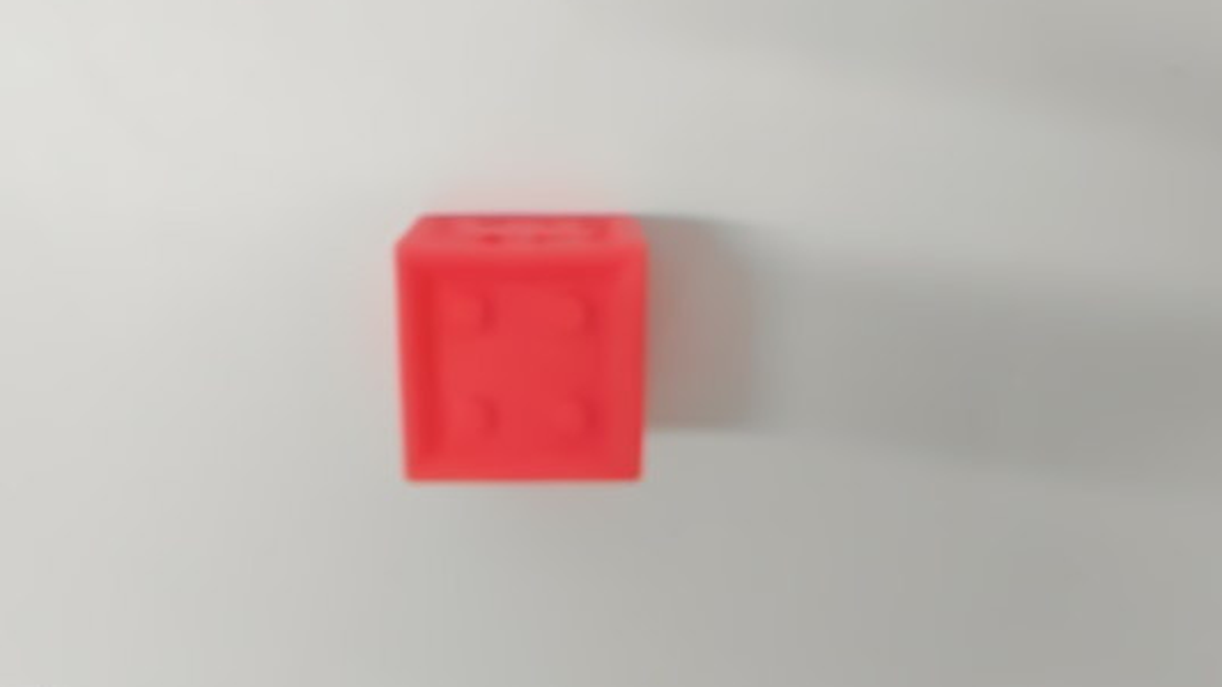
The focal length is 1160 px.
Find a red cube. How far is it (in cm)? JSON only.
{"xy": [517, 306], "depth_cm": 25.2}
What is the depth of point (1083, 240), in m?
0.294
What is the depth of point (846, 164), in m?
0.289
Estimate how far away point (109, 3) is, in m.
0.277
